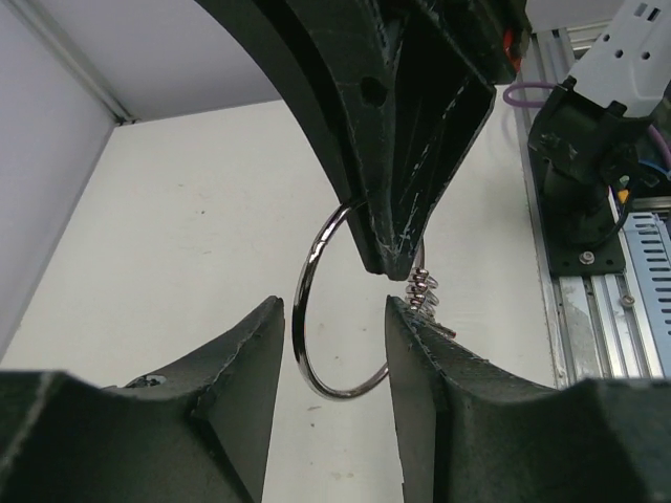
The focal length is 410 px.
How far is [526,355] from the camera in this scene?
1.305 feet

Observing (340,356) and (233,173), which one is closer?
(340,356)

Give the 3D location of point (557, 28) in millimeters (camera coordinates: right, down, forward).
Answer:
(330, -338, 605)

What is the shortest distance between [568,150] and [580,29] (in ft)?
1.200

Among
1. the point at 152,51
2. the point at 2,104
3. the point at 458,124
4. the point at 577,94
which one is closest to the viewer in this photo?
the point at 458,124

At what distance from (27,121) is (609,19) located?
90.3cm

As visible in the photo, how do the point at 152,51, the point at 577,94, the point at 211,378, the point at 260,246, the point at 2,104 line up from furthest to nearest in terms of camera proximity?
the point at 152,51
the point at 2,104
the point at 260,246
the point at 577,94
the point at 211,378

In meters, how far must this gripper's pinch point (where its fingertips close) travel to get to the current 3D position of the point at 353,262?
0.351

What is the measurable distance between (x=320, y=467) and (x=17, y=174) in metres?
0.632

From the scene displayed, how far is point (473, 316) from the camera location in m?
0.430

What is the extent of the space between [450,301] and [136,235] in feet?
1.537

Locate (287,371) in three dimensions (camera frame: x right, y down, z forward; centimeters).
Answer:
(-5.3, 12.8, 45.4)

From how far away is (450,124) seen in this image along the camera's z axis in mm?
155

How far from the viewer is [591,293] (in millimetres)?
416

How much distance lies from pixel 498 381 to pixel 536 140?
0.373 metres

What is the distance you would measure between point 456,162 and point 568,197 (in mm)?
329

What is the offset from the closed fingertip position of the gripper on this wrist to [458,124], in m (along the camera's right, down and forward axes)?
(0.046, -0.068, 0.005)

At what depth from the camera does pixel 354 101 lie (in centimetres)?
12.0

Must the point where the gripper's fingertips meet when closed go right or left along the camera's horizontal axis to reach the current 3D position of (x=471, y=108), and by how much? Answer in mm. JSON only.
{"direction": "right", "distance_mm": 50}

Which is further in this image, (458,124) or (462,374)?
(458,124)

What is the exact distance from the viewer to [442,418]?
2.48 inches

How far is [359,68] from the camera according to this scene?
11.0 centimetres

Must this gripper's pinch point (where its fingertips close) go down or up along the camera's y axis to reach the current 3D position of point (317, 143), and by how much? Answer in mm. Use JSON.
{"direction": "up", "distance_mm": 57}

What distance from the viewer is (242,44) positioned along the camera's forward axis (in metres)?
0.123

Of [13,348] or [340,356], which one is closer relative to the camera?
[340,356]

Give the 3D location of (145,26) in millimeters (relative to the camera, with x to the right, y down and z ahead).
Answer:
(-313, -376, 667)

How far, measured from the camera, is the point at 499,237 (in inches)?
18.39
